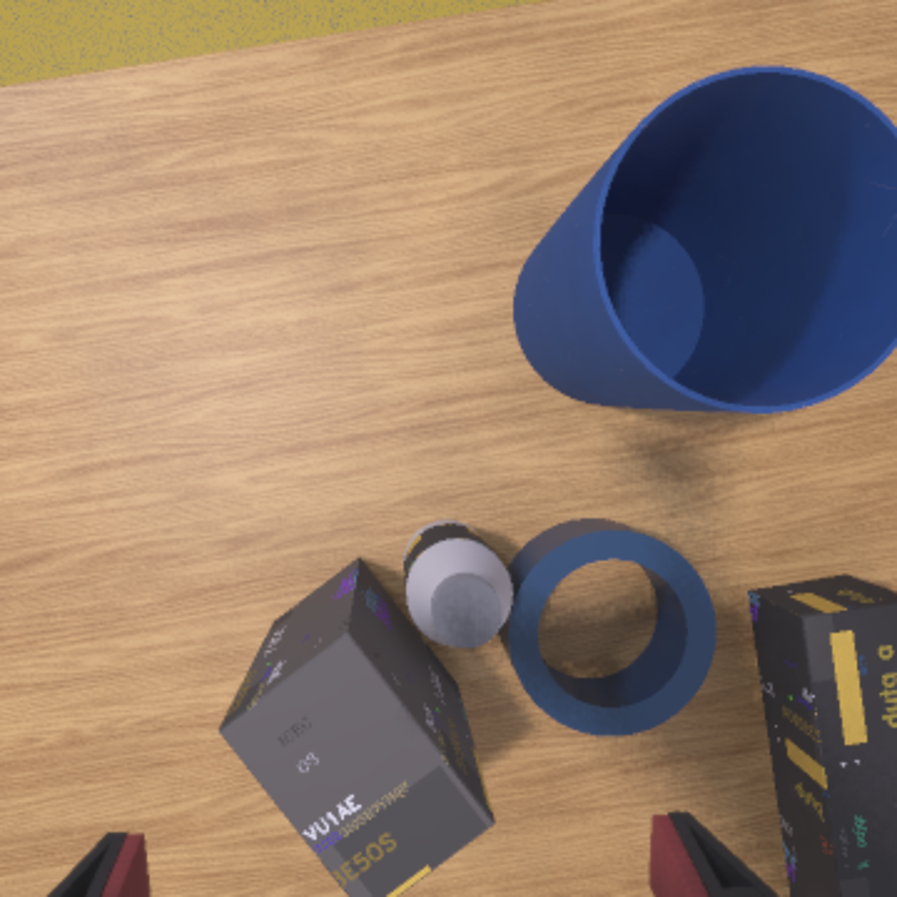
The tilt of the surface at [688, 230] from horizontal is 88°.
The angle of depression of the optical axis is 85°.
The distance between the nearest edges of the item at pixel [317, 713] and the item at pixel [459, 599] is 0.5 inches.
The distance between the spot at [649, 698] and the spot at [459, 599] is 5.5 inches.
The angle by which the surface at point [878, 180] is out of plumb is 0°.
